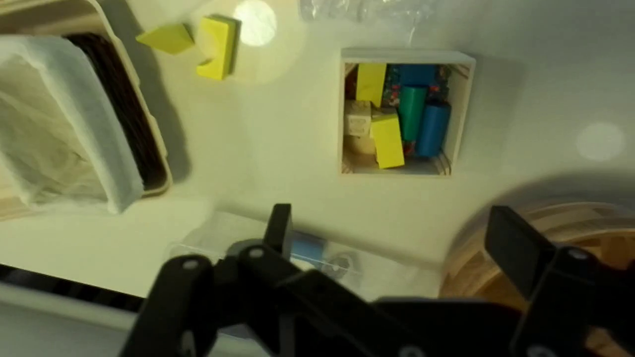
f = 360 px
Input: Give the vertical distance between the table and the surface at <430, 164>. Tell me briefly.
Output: It's 1.5 in up.
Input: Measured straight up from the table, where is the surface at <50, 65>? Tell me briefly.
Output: It's 4.5 in up.
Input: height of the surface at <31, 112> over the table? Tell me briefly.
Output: It's 1.6 in up.
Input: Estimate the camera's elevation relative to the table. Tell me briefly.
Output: The camera is at 16.9 in.
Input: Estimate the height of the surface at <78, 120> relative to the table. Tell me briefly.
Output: Its height is 4.5 in.
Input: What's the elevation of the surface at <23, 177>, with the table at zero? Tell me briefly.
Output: Its height is 3.1 in.
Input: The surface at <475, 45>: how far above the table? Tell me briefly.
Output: It's 0.0 in up.
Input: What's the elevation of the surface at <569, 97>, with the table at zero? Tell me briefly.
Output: It's 0.0 in up.
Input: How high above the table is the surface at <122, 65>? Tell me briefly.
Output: Its height is 1.4 in.
